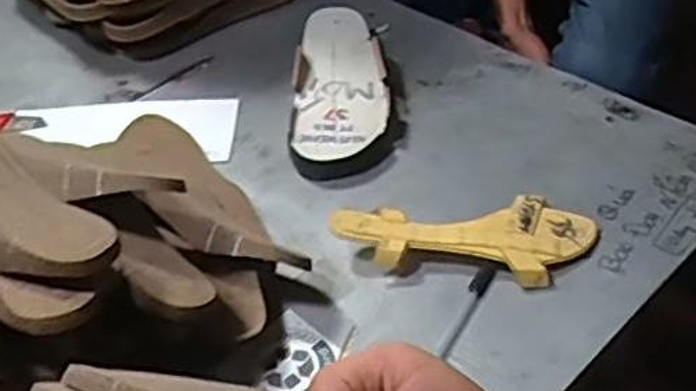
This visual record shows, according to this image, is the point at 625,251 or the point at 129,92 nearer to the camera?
the point at 625,251

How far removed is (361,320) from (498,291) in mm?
112

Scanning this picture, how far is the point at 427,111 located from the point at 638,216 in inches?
9.33

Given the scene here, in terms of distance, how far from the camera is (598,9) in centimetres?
88.4

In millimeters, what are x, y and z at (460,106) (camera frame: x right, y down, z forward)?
(117, -92, 820)

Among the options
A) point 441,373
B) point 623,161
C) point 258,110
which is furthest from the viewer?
point 258,110

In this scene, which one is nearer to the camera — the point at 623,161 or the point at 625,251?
the point at 625,251

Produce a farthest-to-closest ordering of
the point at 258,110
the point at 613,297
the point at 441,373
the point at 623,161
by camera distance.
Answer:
the point at 258,110 → the point at 623,161 → the point at 613,297 → the point at 441,373

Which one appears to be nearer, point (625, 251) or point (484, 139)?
point (625, 251)

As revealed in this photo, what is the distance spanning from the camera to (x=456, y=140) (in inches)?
30.92

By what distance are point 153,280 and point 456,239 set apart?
25.1 cm

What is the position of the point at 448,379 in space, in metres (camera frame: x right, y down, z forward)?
(0.047, 0.086, 0.373)

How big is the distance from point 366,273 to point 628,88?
38.1 centimetres

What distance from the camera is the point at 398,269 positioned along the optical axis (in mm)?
653

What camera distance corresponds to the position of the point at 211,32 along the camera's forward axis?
0.950 meters

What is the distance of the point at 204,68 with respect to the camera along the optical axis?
2.980 feet

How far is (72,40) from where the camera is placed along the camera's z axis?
0.963 metres

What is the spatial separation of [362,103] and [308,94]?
5.5cm

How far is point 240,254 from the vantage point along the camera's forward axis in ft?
1.987

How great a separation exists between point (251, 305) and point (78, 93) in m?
0.420

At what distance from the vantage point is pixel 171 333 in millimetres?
563

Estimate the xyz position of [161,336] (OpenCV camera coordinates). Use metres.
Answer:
(-0.130, 0.098, 0.553)

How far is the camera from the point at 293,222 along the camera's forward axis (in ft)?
2.342
